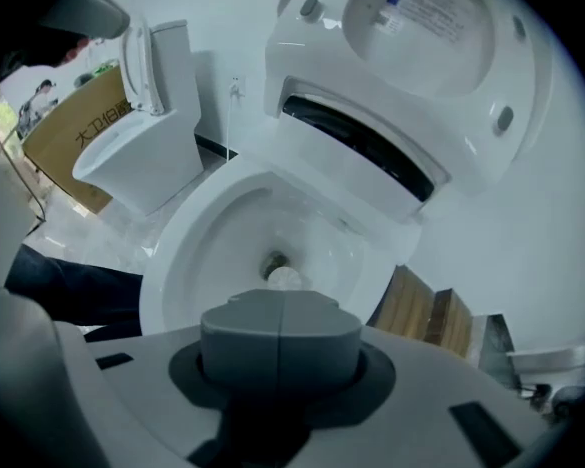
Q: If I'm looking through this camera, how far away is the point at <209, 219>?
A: Roughly 24.9 cm from the viewpoint.
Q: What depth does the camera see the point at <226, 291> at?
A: Roughly 34.2 cm.
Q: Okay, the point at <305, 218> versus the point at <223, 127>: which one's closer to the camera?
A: The point at <305, 218> is closer.
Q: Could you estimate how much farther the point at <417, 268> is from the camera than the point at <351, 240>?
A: Depth difference is 28.7 cm.
